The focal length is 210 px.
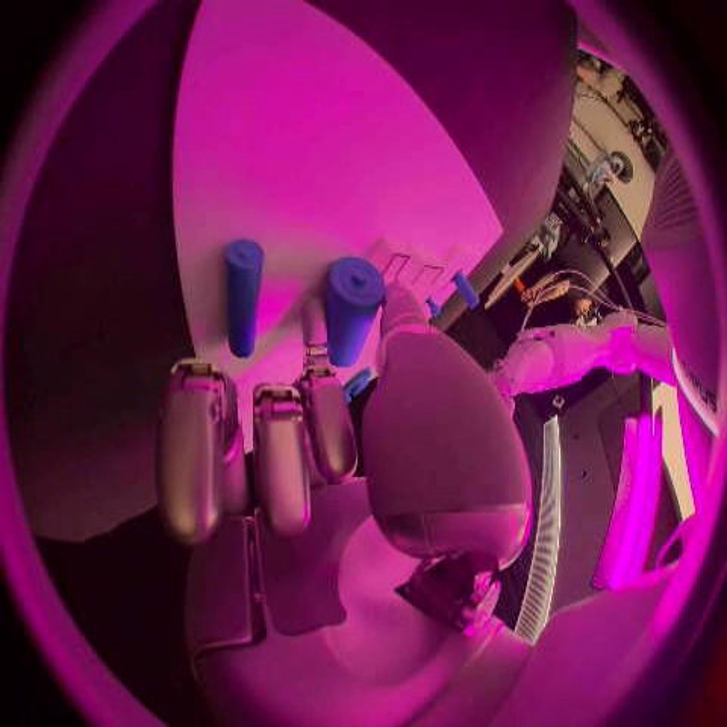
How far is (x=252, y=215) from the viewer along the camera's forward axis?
0.07m

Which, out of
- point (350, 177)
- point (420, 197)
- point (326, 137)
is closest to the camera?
point (326, 137)

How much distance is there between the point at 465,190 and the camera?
13.0 centimetres

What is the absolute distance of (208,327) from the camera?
8.6 centimetres

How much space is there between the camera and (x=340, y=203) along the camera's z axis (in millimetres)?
87

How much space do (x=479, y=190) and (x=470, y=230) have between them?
5.5 cm

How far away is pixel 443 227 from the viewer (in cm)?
15.5

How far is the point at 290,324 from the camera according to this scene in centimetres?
13.4

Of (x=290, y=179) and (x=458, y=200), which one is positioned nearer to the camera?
(x=290, y=179)

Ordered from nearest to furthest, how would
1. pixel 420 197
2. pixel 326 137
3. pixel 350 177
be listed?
pixel 326 137 < pixel 350 177 < pixel 420 197

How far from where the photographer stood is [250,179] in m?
0.05

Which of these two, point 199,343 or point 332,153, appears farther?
point 199,343

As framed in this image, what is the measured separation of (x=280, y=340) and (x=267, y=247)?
2.61 inches

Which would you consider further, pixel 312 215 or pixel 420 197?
pixel 420 197

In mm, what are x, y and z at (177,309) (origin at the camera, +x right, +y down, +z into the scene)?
(-82, -19, 70)

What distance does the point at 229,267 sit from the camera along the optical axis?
6.3cm

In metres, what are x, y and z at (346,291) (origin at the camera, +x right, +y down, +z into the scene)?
(-0.007, -0.032, 0.111)

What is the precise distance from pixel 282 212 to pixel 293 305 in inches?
2.10

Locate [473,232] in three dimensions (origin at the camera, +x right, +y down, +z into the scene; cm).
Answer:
(13.4, -12.2, 19.7)

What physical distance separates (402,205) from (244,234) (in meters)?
0.09

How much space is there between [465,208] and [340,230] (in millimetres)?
131

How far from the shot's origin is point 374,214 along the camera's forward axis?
4.11 inches

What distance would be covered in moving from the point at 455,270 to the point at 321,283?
0.687ft
